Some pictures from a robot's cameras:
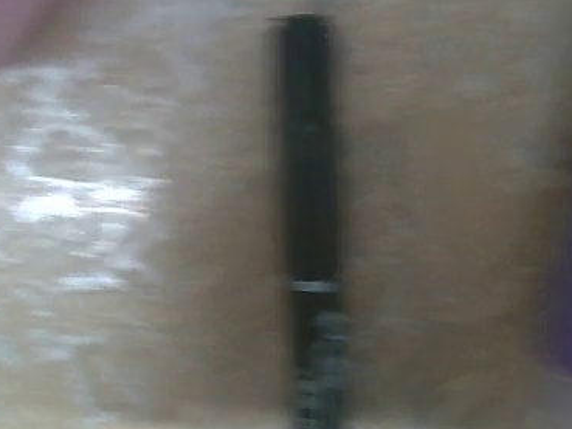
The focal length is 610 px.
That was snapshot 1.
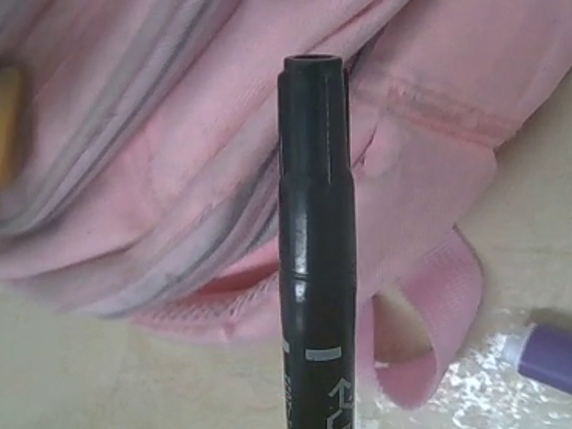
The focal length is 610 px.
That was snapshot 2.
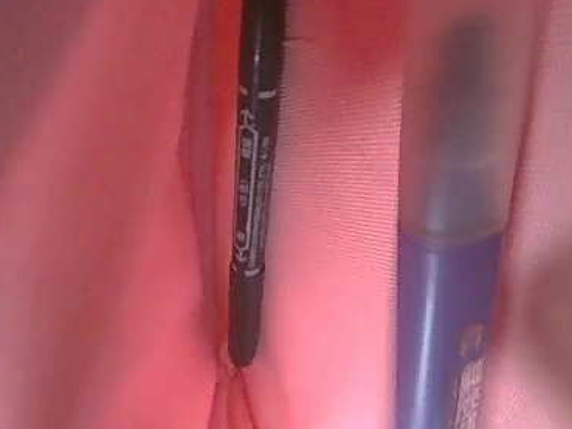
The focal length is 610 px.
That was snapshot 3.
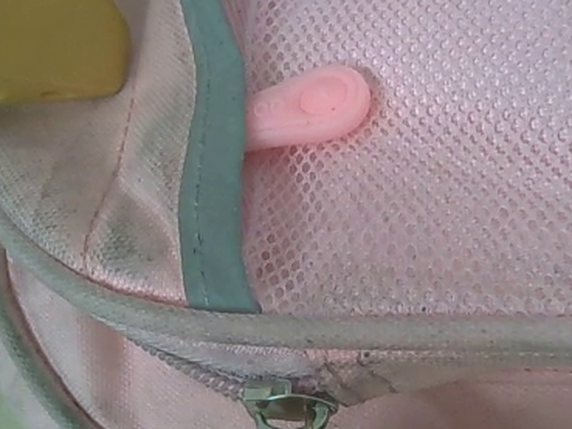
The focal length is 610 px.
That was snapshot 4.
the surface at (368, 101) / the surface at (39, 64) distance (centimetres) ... 5.5
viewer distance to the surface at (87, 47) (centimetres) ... 11.5
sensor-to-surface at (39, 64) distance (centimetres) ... 10.5
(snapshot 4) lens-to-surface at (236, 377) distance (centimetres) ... 9.1
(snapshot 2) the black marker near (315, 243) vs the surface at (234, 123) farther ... surface at (234, 123)
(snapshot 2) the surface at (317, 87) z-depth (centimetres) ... 6.6
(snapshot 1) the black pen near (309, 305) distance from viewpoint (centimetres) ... 8.9
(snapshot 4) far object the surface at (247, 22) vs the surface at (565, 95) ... surface at (247, 22)
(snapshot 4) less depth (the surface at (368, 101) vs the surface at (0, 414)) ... surface at (368, 101)
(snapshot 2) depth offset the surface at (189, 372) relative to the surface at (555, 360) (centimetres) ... 10.6
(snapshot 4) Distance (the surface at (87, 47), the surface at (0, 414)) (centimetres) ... 19.5
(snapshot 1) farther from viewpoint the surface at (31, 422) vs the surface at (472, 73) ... surface at (31, 422)
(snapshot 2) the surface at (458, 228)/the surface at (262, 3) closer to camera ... surface at (262, 3)
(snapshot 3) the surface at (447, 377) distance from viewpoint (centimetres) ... 10.1
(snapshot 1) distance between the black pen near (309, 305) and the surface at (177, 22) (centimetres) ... 4.2
